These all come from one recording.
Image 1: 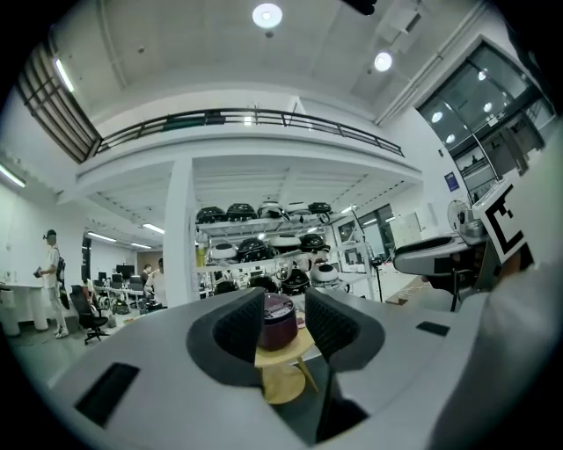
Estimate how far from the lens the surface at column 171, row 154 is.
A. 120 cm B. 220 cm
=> A
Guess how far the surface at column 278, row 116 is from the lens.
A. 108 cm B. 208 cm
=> B
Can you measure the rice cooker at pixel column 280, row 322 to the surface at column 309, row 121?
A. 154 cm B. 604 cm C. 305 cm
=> C
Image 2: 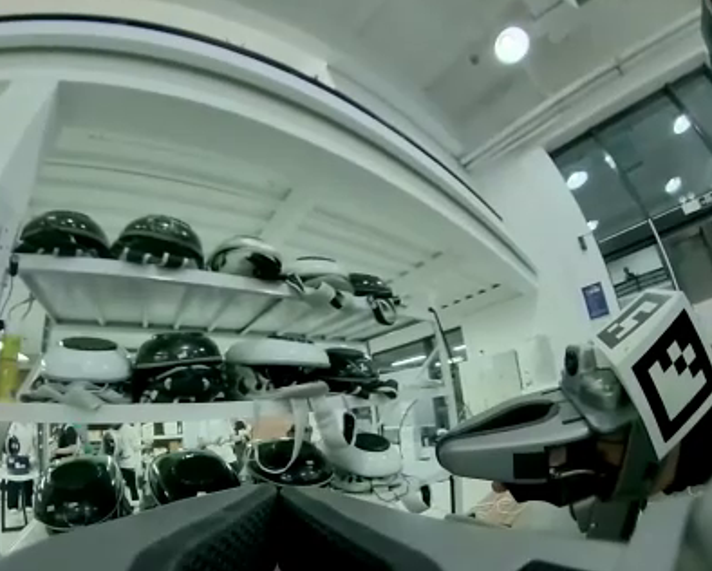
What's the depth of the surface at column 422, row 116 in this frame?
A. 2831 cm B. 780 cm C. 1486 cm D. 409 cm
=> D
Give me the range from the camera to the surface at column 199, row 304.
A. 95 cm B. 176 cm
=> A
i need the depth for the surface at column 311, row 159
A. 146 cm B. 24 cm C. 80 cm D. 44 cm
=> A
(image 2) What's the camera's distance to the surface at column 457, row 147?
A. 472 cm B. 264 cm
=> A
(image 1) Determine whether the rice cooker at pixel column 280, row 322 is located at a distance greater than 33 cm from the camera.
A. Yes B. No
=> A
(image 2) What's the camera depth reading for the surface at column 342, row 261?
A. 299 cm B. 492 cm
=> A
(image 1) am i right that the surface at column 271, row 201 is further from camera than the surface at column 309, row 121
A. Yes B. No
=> B
